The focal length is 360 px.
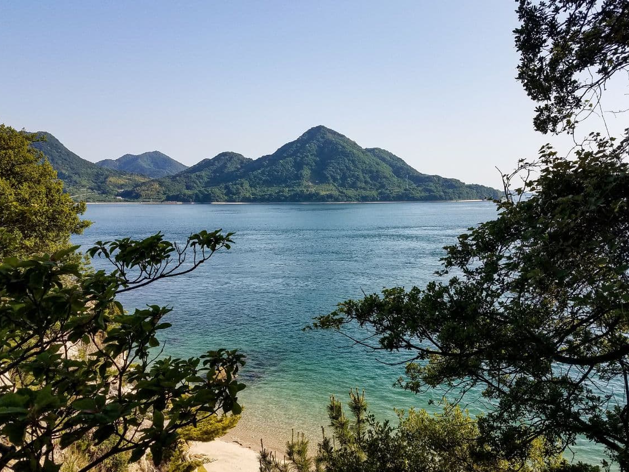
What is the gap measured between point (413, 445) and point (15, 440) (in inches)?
335

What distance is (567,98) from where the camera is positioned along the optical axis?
6.13 meters

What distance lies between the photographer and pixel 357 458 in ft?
25.4

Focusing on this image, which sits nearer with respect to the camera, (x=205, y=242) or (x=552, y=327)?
(x=205, y=242)

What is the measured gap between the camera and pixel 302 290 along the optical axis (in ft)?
123

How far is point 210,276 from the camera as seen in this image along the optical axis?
152 ft

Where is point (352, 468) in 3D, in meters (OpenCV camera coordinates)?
(0.79, 4.85, 7.59)

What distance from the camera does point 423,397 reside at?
1882cm

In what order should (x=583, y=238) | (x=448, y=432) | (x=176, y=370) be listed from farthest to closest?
(x=448, y=432) → (x=583, y=238) → (x=176, y=370)

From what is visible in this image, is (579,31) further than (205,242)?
Yes

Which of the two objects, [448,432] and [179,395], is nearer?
[179,395]

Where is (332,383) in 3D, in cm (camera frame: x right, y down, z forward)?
(101, 821, 2018)

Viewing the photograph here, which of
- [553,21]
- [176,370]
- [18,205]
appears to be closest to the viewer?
[176,370]

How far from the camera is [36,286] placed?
2429 mm

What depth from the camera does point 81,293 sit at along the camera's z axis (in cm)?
277

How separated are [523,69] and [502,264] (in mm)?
3468

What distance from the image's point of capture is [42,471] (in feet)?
6.81

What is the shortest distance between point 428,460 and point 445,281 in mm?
26261

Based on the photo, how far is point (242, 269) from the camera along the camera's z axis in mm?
48736

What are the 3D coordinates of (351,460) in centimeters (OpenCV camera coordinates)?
(79, 480, 778)

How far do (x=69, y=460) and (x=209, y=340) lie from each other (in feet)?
55.8

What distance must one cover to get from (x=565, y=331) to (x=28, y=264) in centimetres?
613

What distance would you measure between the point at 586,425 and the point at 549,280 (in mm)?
1940
